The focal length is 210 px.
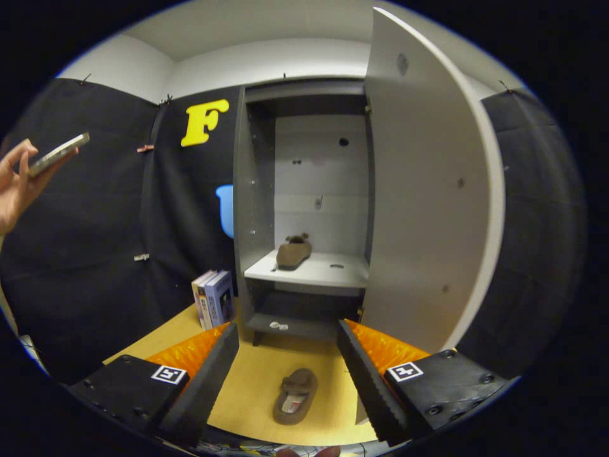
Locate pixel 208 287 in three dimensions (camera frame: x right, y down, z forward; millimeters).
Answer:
(-298, 210, 576)

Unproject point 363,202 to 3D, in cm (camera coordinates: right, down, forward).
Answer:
(20.8, -10.4, 70.3)

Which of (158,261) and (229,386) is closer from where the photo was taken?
(229,386)

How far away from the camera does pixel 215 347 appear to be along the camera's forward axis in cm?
9.5

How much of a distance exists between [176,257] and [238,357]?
0.679m

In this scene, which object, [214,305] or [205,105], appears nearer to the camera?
[214,305]

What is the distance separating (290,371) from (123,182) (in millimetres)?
1152

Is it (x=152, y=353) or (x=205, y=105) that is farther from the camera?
(x=205, y=105)

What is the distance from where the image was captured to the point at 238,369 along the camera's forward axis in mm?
448

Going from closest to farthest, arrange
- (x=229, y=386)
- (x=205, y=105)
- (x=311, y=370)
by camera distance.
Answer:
1. (x=229, y=386)
2. (x=311, y=370)
3. (x=205, y=105)

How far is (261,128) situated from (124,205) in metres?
0.785

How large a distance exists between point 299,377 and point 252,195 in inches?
22.55

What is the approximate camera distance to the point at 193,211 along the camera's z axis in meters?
0.894

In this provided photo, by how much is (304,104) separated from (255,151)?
22.0 centimetres

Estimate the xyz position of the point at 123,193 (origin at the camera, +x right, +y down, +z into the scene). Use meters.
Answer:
(-0.872, -0.213, 0.713)

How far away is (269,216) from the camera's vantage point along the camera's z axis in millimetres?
697

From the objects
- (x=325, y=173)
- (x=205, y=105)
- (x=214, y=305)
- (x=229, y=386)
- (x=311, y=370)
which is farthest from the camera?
(x=205, y=105)

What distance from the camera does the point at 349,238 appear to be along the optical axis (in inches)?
28.82

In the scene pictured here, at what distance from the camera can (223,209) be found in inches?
35.85

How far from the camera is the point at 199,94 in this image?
827 millimetres

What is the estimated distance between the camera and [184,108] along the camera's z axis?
0.837m

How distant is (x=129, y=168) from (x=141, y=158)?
108mm

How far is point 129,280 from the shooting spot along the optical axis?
2.368 ft
